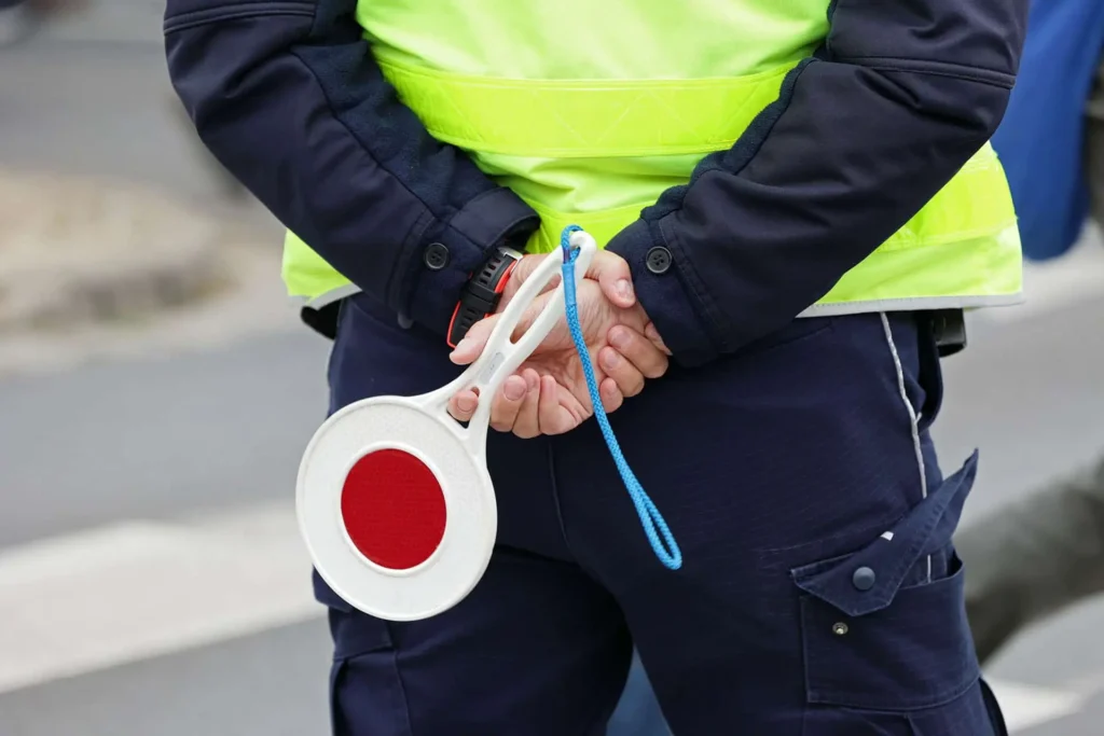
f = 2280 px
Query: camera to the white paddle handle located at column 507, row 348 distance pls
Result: 1.43 metres
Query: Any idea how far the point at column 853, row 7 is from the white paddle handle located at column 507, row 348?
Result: 0.30 metres
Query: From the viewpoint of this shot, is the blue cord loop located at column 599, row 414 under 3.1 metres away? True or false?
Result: true
